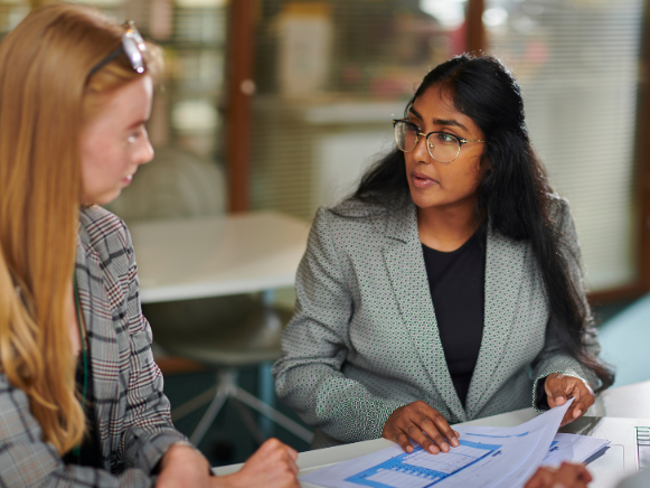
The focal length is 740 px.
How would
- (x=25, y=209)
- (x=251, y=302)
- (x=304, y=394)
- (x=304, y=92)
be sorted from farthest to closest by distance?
(x=304, y=92), (x=251, y=302), (x=304, y=394), (x=25, y=209)

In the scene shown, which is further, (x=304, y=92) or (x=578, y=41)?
(x=578, y=41)

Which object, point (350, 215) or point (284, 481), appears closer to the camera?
point (284, 481)

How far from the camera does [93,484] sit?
0.96 m

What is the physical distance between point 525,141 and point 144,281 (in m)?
1.21

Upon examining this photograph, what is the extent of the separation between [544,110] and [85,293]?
373 centimetres

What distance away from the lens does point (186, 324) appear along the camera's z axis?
8.80 feet

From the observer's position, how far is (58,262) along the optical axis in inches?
37.6

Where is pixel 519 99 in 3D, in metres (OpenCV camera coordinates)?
(0.42, -0.31, 1.59)

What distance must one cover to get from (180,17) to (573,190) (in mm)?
2587

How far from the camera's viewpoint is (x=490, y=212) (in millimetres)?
1627

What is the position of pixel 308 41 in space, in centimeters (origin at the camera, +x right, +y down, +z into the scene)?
(-8, -97, 358)

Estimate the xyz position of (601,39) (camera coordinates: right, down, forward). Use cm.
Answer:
(165, -122, 443)

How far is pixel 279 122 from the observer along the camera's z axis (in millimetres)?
3592

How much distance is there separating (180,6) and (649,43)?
2.95 metres

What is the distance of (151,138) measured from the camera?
332cm

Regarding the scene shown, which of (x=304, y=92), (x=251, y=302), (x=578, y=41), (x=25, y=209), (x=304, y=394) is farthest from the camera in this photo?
(x=578, y=41)

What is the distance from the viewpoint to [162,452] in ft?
3.51

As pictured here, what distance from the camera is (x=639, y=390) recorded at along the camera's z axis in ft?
4.99

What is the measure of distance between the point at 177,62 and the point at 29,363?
2591 millimetres

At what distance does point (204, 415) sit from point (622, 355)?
6.95 ft

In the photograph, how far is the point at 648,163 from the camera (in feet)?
15.5
